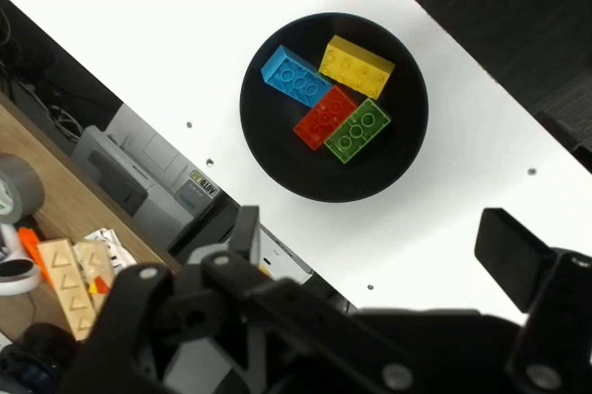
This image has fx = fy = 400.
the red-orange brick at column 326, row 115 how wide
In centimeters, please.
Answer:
3.1 centimeters
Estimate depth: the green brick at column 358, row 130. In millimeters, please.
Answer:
392 millimeters
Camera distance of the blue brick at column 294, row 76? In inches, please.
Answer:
14.9 inches
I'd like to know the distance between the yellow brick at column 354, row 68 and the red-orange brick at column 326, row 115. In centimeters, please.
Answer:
6.0 centimeters
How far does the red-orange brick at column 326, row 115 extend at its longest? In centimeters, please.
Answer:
6.6 centimeters
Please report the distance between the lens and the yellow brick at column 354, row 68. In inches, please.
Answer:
14.1 inches
